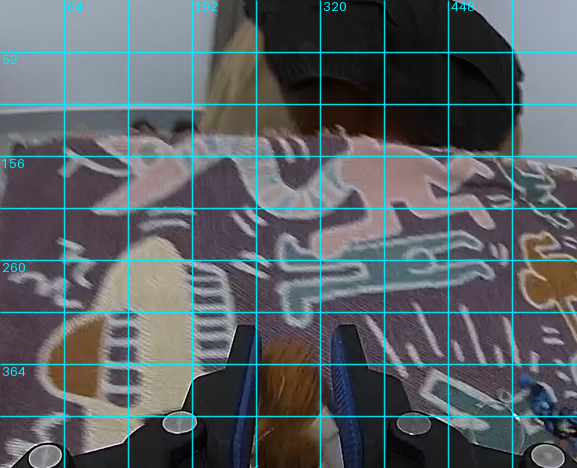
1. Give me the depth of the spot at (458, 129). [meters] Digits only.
0.638
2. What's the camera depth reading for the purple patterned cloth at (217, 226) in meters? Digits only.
0.395
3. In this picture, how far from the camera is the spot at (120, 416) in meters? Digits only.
0.255
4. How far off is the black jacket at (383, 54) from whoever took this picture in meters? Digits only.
0.624
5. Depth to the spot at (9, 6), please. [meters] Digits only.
1.221
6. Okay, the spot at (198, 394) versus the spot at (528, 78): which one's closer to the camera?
spot at (198, 394)
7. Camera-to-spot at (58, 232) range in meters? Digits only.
0.350
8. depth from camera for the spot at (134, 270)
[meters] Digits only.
0.341
